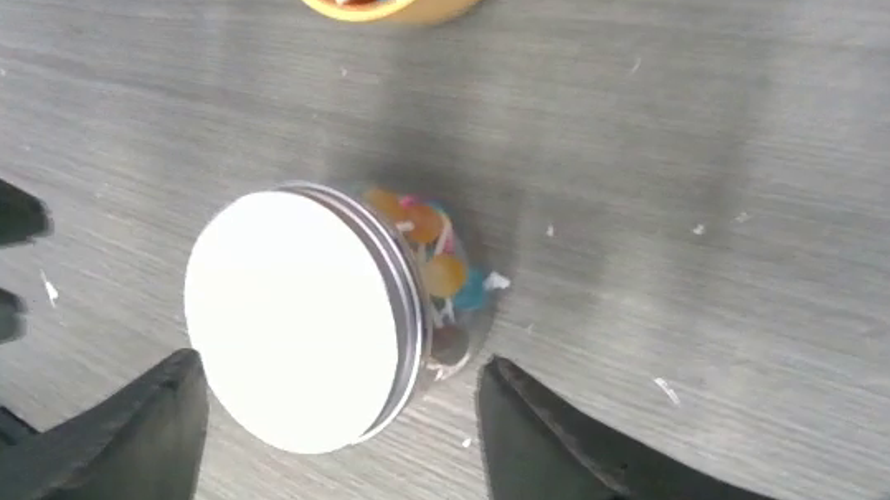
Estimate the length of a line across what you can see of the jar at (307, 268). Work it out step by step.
Real span ≈ 7.7 cm
Opposite edges: (257, 193), (401, 408)
Span in the image = sqrt((401 - 257)^2 + (408 - 193)^2) = 259 px
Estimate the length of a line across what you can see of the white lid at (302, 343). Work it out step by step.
Real span ≈ 8.0 cm
Opposite edges: (239, 200), (346, 444)
Span in the image = sqrt((346 - 239)^2 + (444 - 200)^2) = 266 px
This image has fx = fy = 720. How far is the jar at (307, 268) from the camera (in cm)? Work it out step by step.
Distance from the camera = focal length * real span / span in the image = 720 * 7.7 / 259 = 21.4 cm
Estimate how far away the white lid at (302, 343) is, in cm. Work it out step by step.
Distance from the camera = focal length * real span / span in the image = 720 * 8.0 / 266 = 21.7 cm
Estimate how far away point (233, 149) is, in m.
0.311
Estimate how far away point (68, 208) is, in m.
0.392
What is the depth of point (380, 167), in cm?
26.9
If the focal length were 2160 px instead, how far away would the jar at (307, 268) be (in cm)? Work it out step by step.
Distance from the camera = focal length * real span / span in the image = 2160 * 7.7 / 259 = 64.2 cm
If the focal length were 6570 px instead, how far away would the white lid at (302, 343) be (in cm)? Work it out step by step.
Distance from the camera = focal length * real span / span in the image = 6570 * 8.0 / 266 = 197.6 cm
